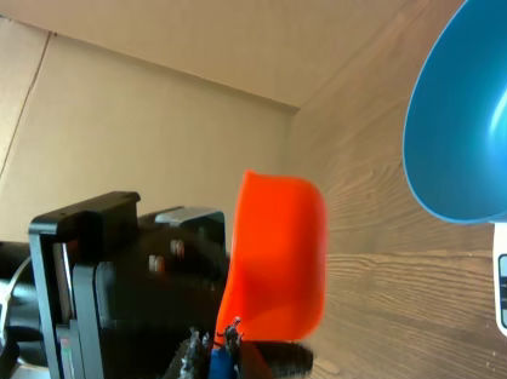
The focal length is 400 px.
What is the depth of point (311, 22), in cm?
64.7
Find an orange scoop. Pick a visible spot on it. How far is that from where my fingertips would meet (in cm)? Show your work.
Where the fingertips would meet: pixel (228, 360), depth: about 9.5 cm
Orange scoop: pixel (274, 291), depth: about 11.7 cm
Forward = object depth - fingertip depth = 11.7 - 9.5 = 2.2 cm
Right of the fingertips: about 1.4 cm
Down from the fingertips: about -1.3 cm
Straight-line distance = sqrt(forward^2 + right^2 + down^2) = sqrt(2.2^2 + 1.4^2 + (-1.3)^2) = 2.9 cm
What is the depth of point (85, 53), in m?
0.892
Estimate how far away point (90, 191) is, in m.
0.929
